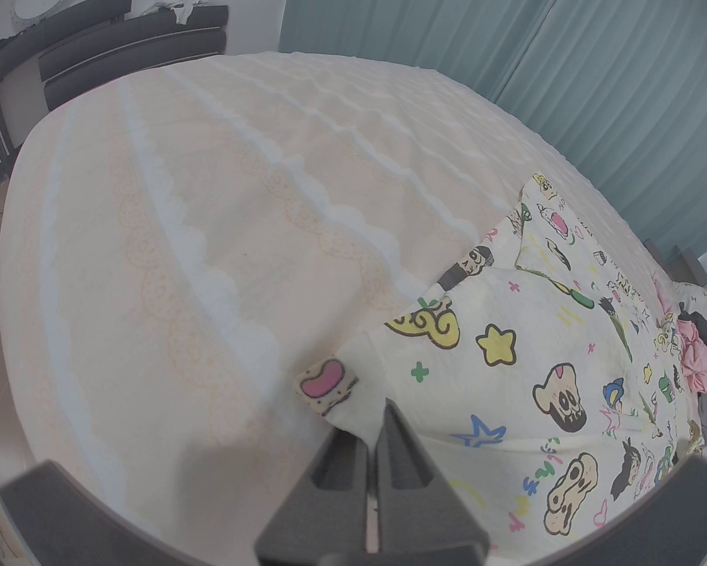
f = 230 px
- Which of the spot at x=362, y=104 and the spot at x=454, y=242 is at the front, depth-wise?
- the spot at x=454, y=242
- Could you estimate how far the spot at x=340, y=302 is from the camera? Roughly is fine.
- 10 cm
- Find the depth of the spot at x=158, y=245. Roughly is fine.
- 9 cm
